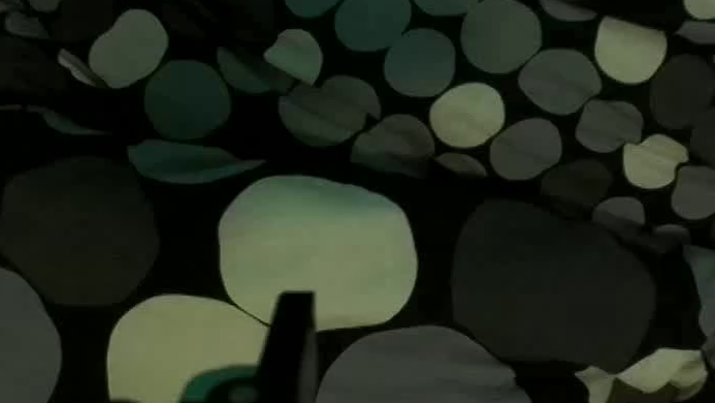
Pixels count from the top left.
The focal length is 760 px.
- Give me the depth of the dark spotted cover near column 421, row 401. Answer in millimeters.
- approx. 398 millimeters
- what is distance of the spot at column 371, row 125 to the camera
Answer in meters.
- approx. 0.449 meters
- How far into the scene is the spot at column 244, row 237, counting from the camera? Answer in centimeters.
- approx. 37.8 centimeters
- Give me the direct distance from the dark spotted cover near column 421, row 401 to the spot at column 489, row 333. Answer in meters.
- approx. 0.051 meters
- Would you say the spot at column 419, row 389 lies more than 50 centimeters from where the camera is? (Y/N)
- N
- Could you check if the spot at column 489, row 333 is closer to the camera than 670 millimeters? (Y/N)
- Y
